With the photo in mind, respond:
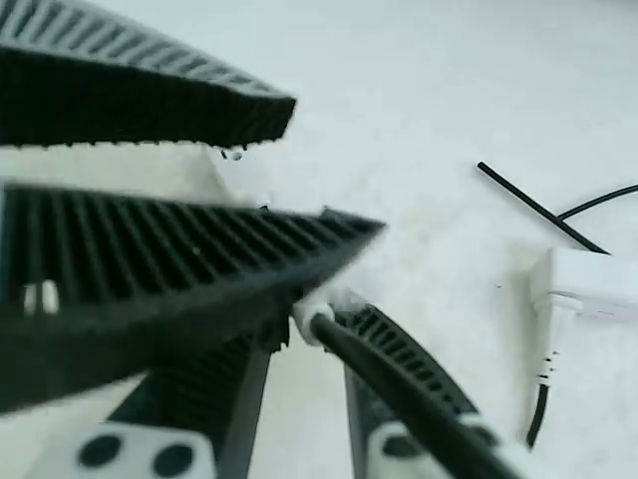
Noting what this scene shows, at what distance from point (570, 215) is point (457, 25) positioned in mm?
178

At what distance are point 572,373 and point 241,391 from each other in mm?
176

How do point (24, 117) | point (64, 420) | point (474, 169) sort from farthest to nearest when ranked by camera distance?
point (474, 169) → point (64, 420) → point (24, 117)

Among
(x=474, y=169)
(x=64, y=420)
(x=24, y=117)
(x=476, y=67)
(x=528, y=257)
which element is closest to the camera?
(x=24, y=117)

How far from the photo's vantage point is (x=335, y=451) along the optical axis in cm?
19.5

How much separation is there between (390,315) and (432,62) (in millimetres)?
193

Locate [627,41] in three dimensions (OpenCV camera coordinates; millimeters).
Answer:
(226, -138, 323)

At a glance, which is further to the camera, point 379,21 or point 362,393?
point 379,21

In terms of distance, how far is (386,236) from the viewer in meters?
0.248

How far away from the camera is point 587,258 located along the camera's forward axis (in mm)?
203

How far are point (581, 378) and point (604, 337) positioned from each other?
0.081 ft

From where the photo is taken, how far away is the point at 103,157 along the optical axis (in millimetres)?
297

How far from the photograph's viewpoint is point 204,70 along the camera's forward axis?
0.084 metres

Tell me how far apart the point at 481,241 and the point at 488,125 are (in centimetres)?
8.7

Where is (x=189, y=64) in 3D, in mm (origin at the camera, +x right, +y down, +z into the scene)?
(-22, -31, 83)

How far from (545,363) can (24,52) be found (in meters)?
0.212

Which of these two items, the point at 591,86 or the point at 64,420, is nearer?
the point at 64,420

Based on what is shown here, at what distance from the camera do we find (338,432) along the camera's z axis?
199mm

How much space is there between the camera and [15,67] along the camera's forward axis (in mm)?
68

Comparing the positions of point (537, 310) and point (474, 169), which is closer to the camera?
point (537, 310)

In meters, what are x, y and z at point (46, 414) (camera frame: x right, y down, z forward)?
(-0.122, 0.082, 0.207)

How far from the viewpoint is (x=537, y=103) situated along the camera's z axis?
0.294 m

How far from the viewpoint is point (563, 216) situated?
245 mm
